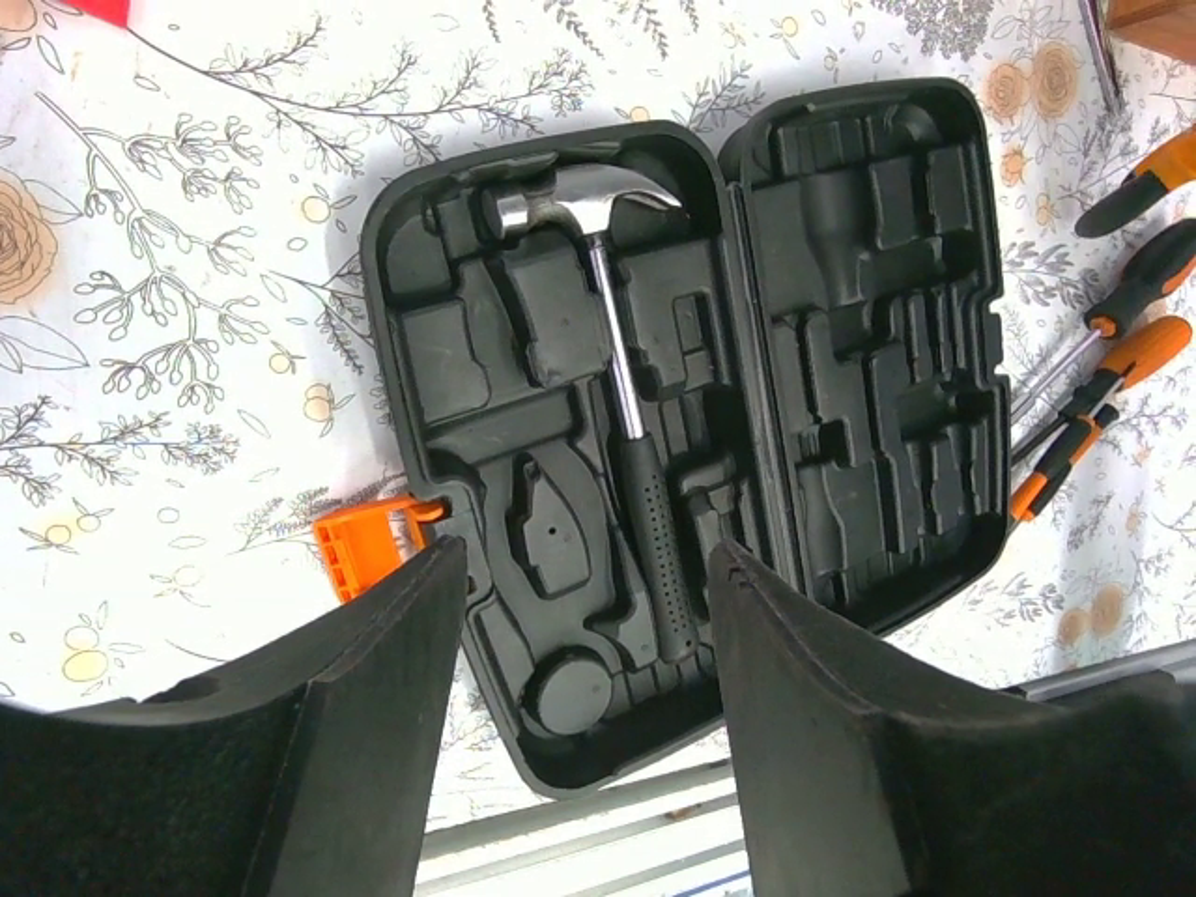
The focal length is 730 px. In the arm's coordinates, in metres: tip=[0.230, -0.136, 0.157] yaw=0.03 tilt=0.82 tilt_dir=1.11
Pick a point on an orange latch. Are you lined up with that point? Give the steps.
Orange latch: at (359, 542)
Going straight down, the gripper lands at: (436, 457)
Gap right in the image ≈ -0.025 m
Gap up in the image ≈ -0.032 m
Image right, in the arm's axes = (cos(yaw), sin(yaw)) = (cos(0.03), sin(0.03)) = (1.000, 0.030)
Image up, in the arm's axes = (-sin(yaw), cos(yaw)) = (-0.030, 1.000)
Move = gap right × image right + gap up × image up = -0.025 × (1.000, 0.030) + (-0.032) × (-0.030, 1.000) = (-0.024, -0.033) m
New position = tip + move = (0.230, -0.136) + (-0.024, -0.033) = (0.206, -0.169) m
Length of the move = √((-0.024)² + (-0.033)²) = 0.041 m
Lined up (within 0.02 m)? 0.041 ≥ 0.02, so no
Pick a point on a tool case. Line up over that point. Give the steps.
Tool case: at (811, 327)
Going straight down, the gripper lands at: (436, 457)
Gap right in the image ≈ 0.168 m
Gap up in the image ≈ 0.045 m
Image right, in the arm's axes = (cos(yaw), sin(yaw)) = (cos(0.03), sin(0.03)) = (1.000, 0.030)
Image up, in the arm's axes = (-sin(yaw), cos(yaw)) = (-0.030, 1.000)
Move = gap right × image right + gap up × image up = 0.168 × (1.000, 0.030) + 0.045 × (-0.030, 1.000) = (0.167, 0.050) m
New position = tip + move = (0.230, -0.136) + (0.167, 0.050) = (0.397, -0.086) m
Length of the move = √(0.167² + 0.050²) = 0.174 m
Lined up already (within 0.02 m)? 0.174 ≥ 0.02, so no
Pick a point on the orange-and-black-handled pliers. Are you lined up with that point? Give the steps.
Orange-and-black-handled pliers: at (1168, 167)
Going straight down, the gripper lands at: (436, 457)
Gap right in the image ≈ 0.353 m
Gap up in the image ≈ 0.123 m
Image right, in the arm's axes = (cos(yaw), sin(yaw)) = (cos(0.03), sin(0.03)) = (1.000, 0.030)
Image up, in the arm's axes = (-sin(yaw), cos(yaw)) = (-0.030, 1.000)
Move = gap right × image right + gap up × image up = 0.353 × (1.000, 0.030) + 0.123 × (-0.030, 1.000) = (0.349, 0.134) m
New position = tip + move = (0.230, -0.136) + (0.349, 0.134) = (0.579, -0.002) m
Length of the move = √(0.349² + 0.134²) = 0.374 m
Lined up (within 0.02 m)? 0.374 ≥ 0.02, so no
